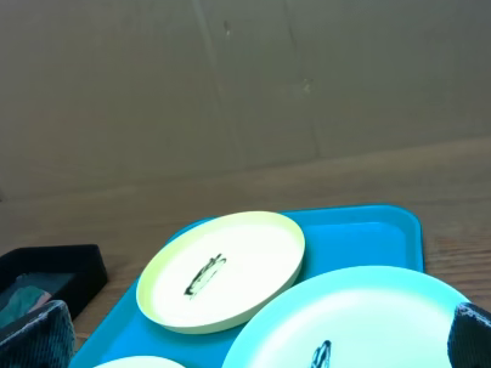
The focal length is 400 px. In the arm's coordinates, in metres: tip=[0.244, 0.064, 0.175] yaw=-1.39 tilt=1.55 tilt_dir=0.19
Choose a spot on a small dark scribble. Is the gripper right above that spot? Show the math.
Small dark scribble: at (207, 272)
Spot straight below the gripper: below the picture
Offset right in the picture ~ -0.114 m
Offset up in the picture ~ 0.276 m
Picture right, in the arm's axes = (cos(yaw), sin(yaw)) = (cos(-1.39), sin(-1.39)) = (0.180, -0.984)
Picture up, in the arm's axes = (-sin(yaw), cos(yaw)) = (0.984, 0.180)
Move = offset right * picture right + offset up * picture up = -0.114 * (0.180, -0.984) + 0.276 * (0.984, 0.180) = (0.251, 0.162) m
New position = tip + move = (0.244, 0.064) + (0.251, 0.162) = (0.495, 0.226) m
Distance to move = sqrt(0.251**2 + 0.162**2) = 0.299 m
Lined up (within 0.02 m)? 0.299 >= 0.02, so no
